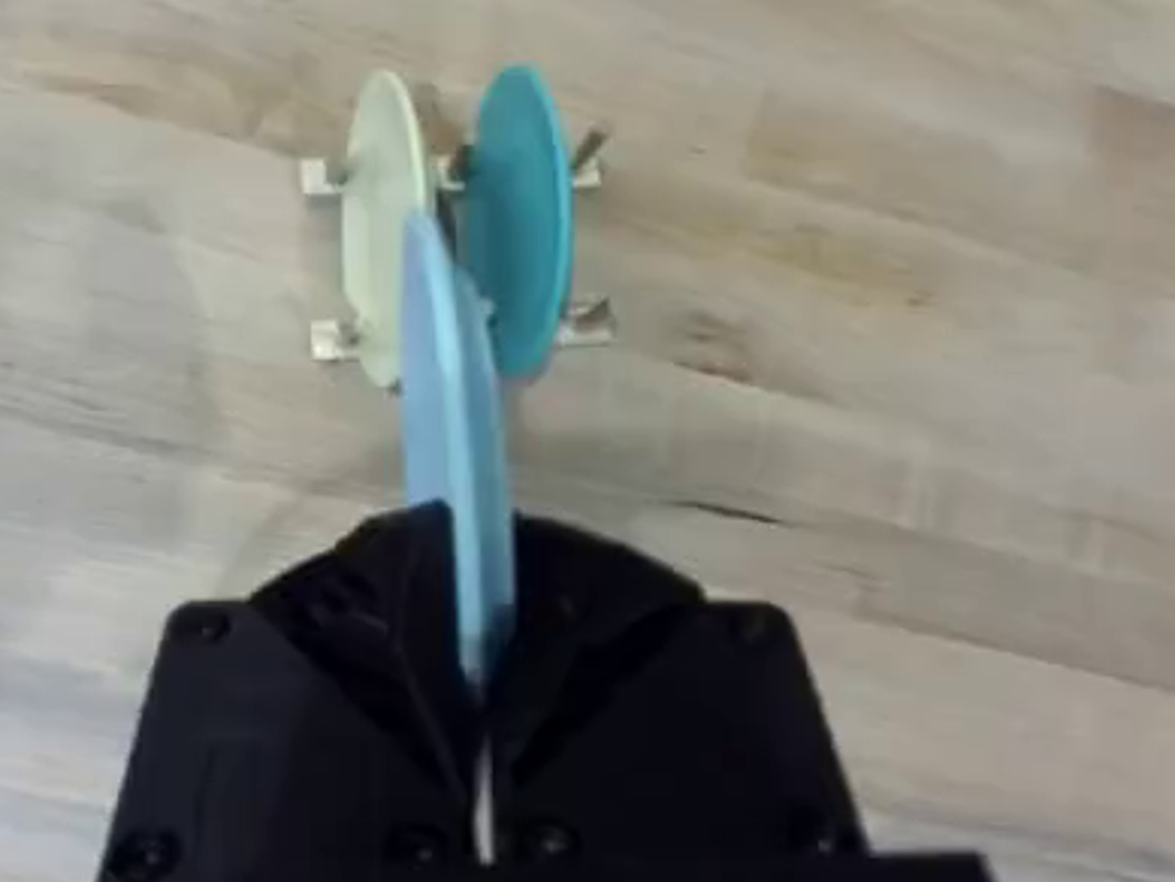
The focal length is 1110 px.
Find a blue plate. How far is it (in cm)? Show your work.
Location: (521, 158)
Endpoints: (516, 67), (516, 376)
Size in pixels = 376 - 67 = 309 px
True size ≈ 11.0 cm
Distance = focal length · true size / size in pixels = 1110 · 11.0 / 309 = 39.5 cm
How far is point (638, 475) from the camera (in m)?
0.488
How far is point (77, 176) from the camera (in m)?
0.456
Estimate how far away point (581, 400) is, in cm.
48.5
